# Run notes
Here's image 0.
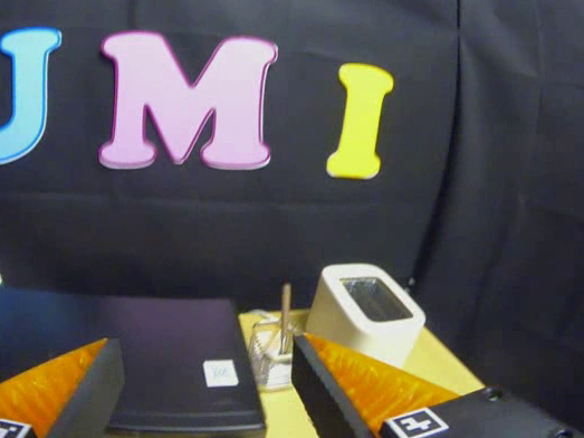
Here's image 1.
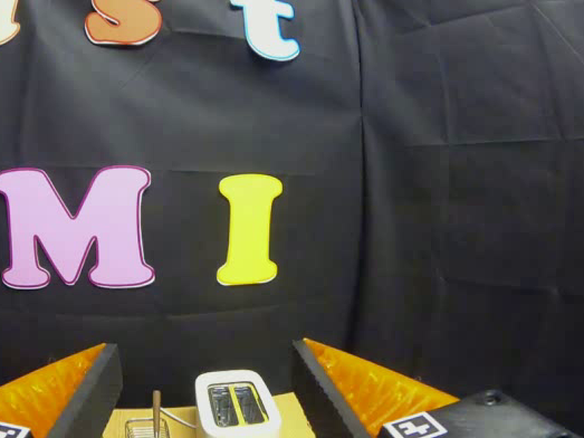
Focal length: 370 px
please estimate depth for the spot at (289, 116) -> I'd say 97.8cm.
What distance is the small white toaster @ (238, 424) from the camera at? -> Maybe 45.8cm.
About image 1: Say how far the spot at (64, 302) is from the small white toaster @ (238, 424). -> ~52.0cm
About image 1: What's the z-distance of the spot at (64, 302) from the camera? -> Depth: 69.8cm.
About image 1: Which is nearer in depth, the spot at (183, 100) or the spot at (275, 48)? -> The spot at (183, 100) is closest.
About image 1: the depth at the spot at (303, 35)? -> Its depth is about 100.6cm.
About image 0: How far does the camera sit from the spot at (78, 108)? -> 60.6cm.
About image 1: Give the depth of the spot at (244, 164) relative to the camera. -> Its depth is about 90.8cm.
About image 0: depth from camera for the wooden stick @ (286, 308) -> 62.1cm, roughly.
